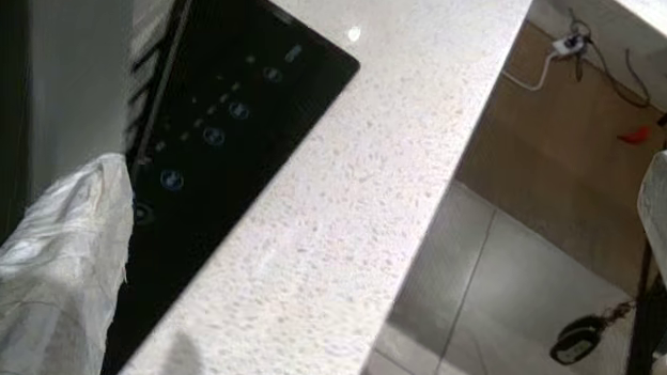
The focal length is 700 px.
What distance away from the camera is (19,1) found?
4.33 inches

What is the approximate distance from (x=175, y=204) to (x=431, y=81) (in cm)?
26.4

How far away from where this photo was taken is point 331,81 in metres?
0.493

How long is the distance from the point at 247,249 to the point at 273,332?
0.050 metres

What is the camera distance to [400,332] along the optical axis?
1.367m

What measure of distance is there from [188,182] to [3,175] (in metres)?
0.259

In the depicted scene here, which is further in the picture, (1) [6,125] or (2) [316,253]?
(2) [316,253]

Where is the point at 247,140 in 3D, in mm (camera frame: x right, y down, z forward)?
(-53, -28, 424)

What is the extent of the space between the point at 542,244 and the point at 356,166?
136.9 cm

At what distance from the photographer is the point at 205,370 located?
1.080ft

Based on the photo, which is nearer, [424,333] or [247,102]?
[247,102]

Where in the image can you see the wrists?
(47,308)

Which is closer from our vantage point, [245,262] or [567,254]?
[245,262]

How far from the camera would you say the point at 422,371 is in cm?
134.5

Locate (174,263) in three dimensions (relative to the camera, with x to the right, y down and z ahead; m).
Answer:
(-0.081, 0.039, 0.350)

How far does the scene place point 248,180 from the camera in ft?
1.330

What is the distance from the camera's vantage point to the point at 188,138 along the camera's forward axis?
405mm

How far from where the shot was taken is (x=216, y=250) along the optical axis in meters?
0.371
